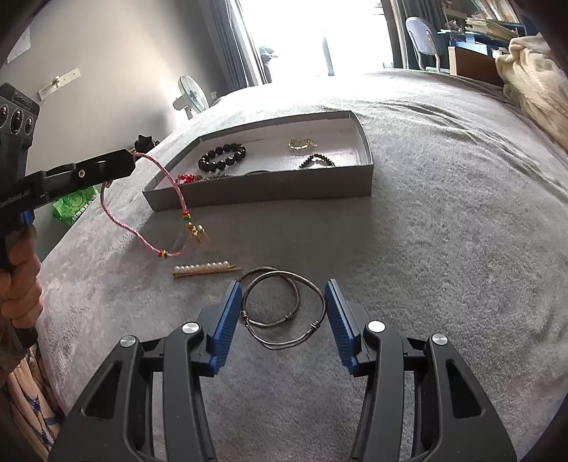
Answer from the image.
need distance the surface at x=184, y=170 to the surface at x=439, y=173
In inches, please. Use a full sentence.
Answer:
The distance of the surface at x=184, y=170 from the surface at x=439, y=173 is about 15.2 in.
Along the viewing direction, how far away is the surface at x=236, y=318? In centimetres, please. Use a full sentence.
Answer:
From where the picture was taken, the surface at x=236, y=318 is about 10.2 cm away.
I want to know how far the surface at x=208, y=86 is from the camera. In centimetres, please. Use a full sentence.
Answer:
From the lens, the surface at x=208, y=86 is about 190.8 cm away.
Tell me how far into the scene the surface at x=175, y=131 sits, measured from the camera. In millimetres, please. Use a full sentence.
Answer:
In camera coordinates, the surface at x=175, y=131 has a depth of 671 mm.
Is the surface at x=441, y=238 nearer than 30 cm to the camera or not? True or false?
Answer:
True.
